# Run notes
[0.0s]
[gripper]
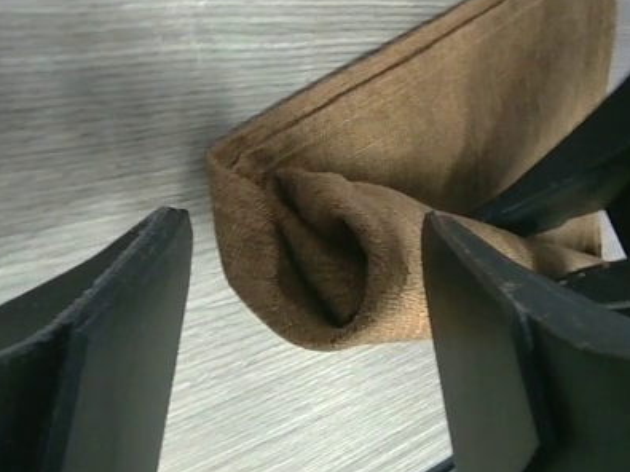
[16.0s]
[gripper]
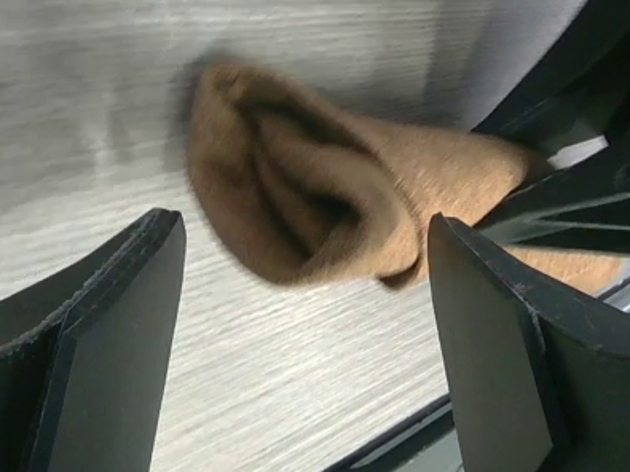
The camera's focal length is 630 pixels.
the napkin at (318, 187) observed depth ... 16.6cm
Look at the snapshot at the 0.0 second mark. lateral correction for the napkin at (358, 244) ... Right
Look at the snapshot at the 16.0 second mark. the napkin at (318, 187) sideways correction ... Right: 0.3cm
